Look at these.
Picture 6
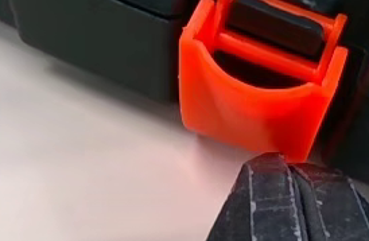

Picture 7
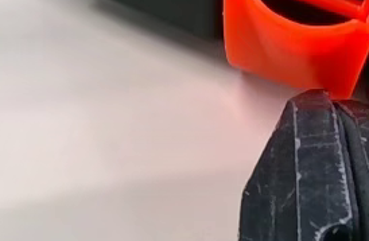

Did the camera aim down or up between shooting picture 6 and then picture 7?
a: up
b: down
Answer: b: down
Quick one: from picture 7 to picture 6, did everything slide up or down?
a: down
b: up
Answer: a: down
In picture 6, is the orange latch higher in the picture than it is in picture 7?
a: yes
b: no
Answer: b: no
